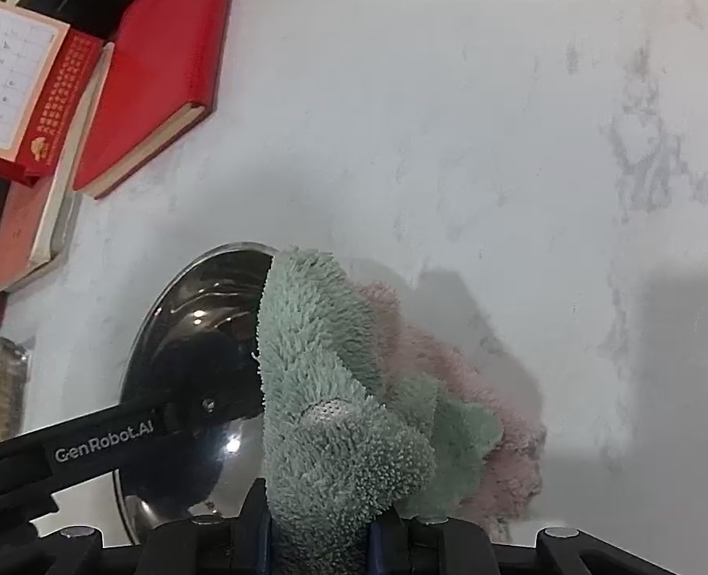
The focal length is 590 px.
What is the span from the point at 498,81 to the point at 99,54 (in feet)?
1.634

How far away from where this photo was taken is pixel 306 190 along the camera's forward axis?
1.010 ft

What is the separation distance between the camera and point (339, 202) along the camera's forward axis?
28.8 cm

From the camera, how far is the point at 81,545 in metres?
0.078

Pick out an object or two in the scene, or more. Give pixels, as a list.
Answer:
- bowl (190,329)

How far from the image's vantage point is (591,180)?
8.02 inches

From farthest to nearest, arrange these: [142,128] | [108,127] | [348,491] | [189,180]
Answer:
[108,127] → [142,128] → [189,180] → [348,491]

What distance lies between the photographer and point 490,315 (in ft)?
0.705

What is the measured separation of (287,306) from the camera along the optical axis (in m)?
0.133

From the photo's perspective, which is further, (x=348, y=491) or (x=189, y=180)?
(x=189, y=180)

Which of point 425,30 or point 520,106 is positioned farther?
point 425,30

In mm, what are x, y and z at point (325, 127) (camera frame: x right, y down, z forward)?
(-14, -87, 314)

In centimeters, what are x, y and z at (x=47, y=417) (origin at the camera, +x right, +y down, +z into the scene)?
(-26.2, 10.7, 45.1)

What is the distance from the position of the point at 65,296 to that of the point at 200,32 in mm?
263

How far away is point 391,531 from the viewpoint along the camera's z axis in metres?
0.101

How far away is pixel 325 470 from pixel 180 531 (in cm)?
3.3

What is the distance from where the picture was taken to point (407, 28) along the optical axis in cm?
29.7

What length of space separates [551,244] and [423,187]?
2.74 inches
